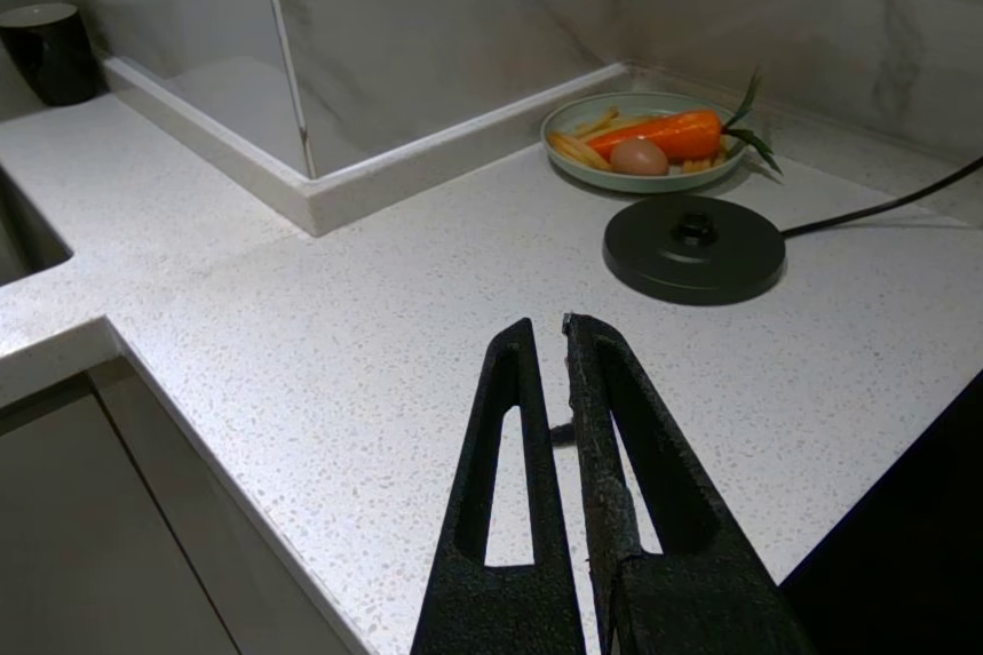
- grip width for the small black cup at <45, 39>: 8.1 cm
